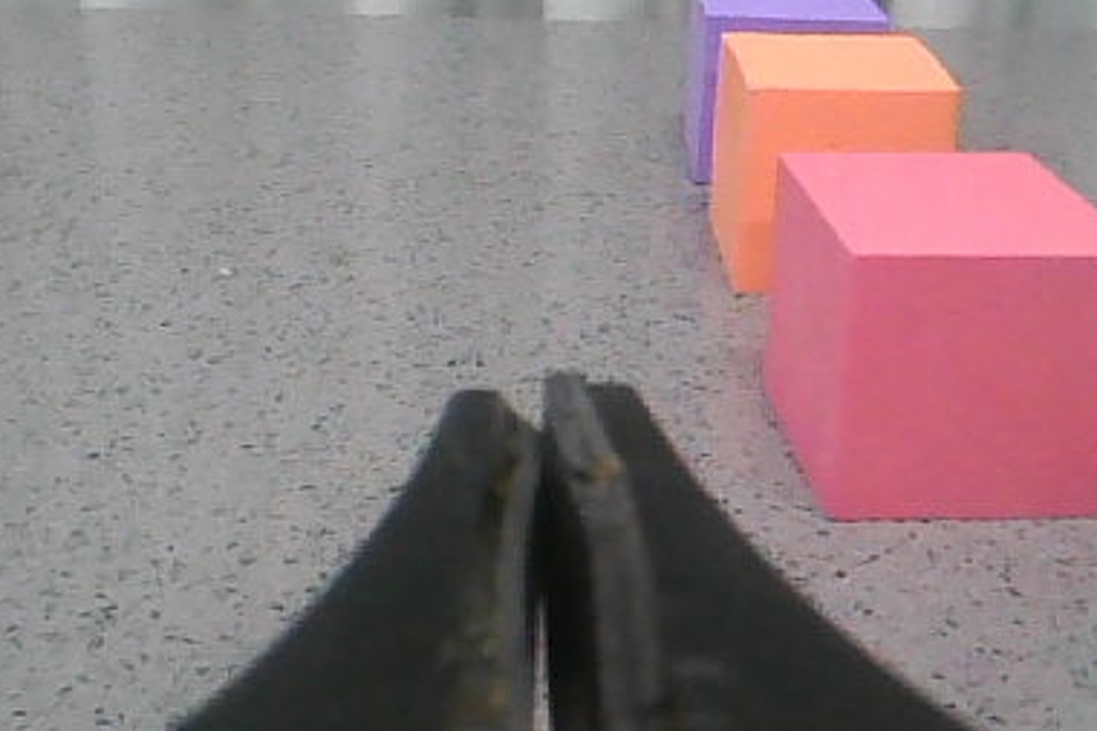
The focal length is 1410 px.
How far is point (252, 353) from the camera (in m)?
0.363
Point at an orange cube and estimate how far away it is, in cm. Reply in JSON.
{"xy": [795, 91], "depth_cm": 38.6}
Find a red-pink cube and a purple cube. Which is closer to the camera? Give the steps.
Red-pink cube: at (954, 296), depth ≈ 28.4 cm
Purple cube: at (728, 4), depth ≈ 48.7 cm
Comparison: 28.4 < 48.7
Closer: red-pink cube
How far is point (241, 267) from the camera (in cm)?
41.4
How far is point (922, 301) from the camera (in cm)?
28.4
